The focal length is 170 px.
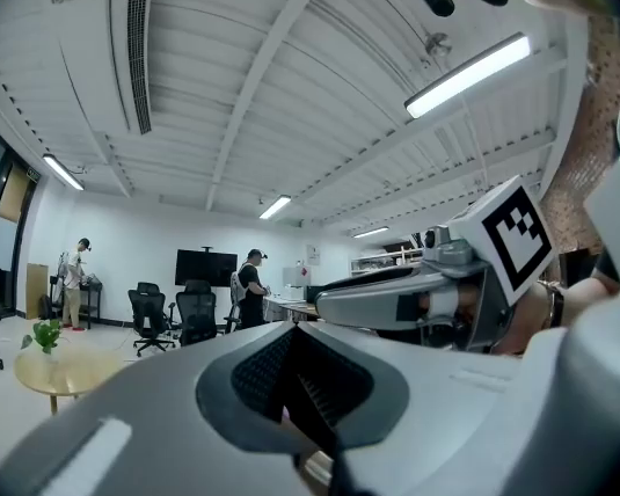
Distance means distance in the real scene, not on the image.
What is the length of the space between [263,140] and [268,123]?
297 millimetres

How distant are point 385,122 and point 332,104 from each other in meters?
0.774

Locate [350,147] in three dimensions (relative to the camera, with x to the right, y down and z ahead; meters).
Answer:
(0.626, -1.467, 2.336)

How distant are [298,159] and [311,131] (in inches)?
21.91

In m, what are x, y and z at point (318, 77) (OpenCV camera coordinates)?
(0.126, -1.722, 1.311)

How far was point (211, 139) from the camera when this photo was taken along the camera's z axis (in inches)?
75.07

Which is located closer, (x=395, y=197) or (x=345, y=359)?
(x=345, y=359)

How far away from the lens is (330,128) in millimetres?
1983

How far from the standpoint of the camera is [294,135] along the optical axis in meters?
2.059

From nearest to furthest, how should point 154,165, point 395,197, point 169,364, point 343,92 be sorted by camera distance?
1. point 169,364
2. point 343,92
3. point 154,165
4. point 395,197

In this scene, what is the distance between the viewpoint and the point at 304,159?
8.285ft

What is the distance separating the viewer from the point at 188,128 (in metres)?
1.635

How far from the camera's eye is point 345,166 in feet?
8.783

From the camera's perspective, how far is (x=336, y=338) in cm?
8.6

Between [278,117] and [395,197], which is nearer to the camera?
[278,117]

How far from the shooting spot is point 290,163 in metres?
2.599

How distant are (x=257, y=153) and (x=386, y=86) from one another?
1.911 metres

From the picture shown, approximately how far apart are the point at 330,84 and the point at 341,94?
181 mm

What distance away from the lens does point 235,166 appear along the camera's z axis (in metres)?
2.488

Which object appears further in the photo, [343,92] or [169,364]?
[343,92]

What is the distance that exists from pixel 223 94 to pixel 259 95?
40.7 cm

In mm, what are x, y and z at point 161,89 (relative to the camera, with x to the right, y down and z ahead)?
(-1586, -1701, 1049)

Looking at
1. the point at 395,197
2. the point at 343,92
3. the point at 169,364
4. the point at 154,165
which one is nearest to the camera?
the point at 169,364
